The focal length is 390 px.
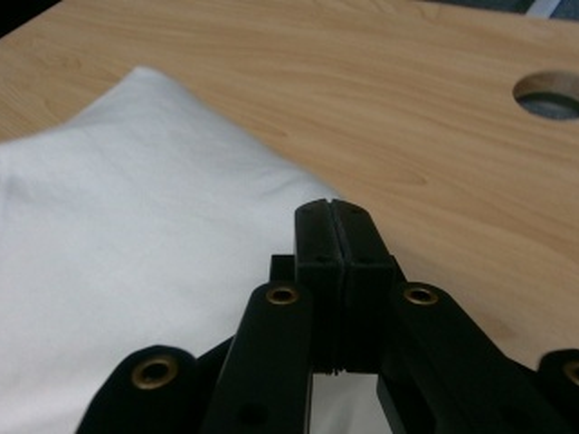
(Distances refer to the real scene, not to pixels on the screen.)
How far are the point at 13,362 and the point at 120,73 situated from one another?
0.258 meters

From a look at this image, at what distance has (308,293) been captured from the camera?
7.4 cm

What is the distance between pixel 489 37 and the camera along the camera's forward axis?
29.6 centimetres

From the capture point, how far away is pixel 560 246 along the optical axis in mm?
189

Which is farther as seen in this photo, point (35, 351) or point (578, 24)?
point (578, 24)

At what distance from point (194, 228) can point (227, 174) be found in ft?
0.142

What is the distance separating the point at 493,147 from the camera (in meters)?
0.232

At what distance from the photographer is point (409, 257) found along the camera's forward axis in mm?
200

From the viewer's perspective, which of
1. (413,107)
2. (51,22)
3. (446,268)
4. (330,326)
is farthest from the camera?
(51,22)

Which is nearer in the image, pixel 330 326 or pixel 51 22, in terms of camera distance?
pixel 330 326

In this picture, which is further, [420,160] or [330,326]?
[420,160]

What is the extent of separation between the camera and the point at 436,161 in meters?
0.233

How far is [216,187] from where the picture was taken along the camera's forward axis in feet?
0.812

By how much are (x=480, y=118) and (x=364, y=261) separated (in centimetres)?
21.2

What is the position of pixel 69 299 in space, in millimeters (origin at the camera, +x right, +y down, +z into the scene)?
(-122, 46, 217)

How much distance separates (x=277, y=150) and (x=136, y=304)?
0.127 m

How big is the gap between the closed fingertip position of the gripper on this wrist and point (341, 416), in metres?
0.083

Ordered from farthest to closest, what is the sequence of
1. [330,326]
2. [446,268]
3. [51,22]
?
[51,22]
[446,268]
[330,326]

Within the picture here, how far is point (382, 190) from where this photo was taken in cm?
22.7

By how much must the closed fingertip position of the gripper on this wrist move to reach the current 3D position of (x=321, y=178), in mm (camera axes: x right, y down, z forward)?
(11, -30, 127)

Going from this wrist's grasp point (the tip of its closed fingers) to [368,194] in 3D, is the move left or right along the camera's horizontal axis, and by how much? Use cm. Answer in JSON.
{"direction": "right", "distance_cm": 3.7}

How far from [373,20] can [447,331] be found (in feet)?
1.104

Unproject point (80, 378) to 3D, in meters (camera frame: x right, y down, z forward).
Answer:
(-0.101, 0.079, 0.190)

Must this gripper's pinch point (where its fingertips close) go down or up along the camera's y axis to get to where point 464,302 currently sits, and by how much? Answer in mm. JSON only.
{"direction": "down", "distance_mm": 33}

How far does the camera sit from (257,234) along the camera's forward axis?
0.221 m

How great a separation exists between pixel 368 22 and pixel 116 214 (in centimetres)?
25.8

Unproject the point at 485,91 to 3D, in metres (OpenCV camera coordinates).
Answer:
(0.131, -0.084, 0.262)
